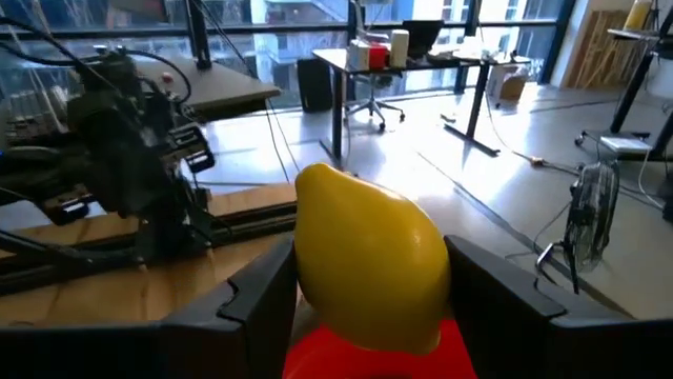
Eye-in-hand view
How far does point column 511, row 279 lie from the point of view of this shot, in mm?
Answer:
74
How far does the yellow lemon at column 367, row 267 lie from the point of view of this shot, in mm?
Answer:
86
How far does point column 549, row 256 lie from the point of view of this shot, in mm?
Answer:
1828
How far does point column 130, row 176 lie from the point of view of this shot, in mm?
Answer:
354
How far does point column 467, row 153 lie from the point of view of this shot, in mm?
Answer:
3034
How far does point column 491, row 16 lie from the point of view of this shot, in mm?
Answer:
4379
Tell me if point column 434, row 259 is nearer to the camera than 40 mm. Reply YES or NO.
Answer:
NO
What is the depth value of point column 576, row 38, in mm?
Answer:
4697
